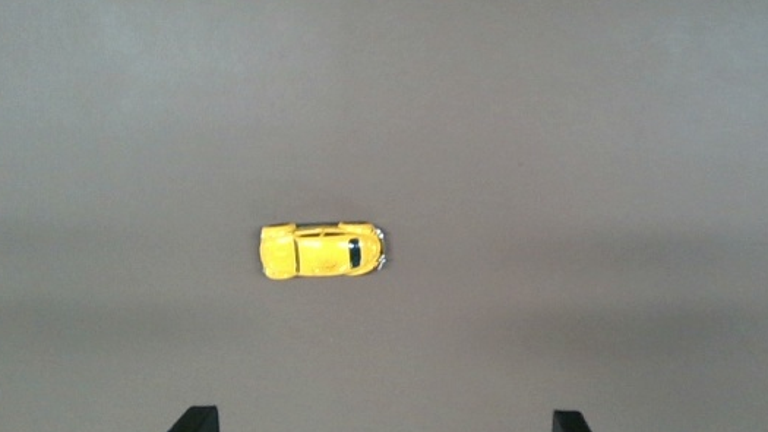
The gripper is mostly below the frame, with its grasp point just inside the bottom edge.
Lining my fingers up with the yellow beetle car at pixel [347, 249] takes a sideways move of 5.4 cm left.
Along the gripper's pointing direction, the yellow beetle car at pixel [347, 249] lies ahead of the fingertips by 31.6 cm.
